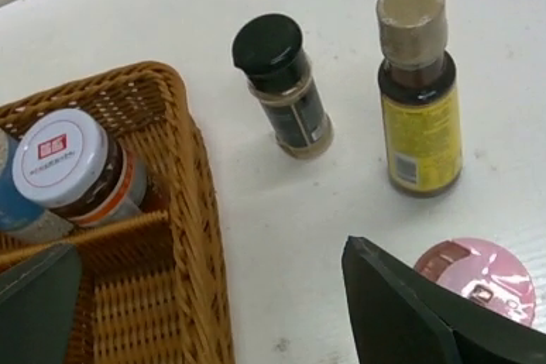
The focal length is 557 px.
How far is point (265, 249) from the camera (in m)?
0.37
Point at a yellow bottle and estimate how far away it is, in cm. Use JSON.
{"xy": [419, 92], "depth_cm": 26.0}
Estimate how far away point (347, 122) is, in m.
0.39
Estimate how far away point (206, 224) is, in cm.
35.8
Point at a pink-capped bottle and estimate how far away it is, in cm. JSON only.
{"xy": [476, 279], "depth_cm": 21.5}
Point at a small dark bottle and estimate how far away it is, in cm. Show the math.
Pixel: (283, 101)
Edge pixels: (255, 96), (313, 78)
Apparent size = √((313 − 255)² + (96 − 78)²) = 61 px
Actual size ≈ 3.5 cm
Depth = focal length × actual size ÷ apparent size = 557 × 3.5 ÷ 61 = 32.0 cm
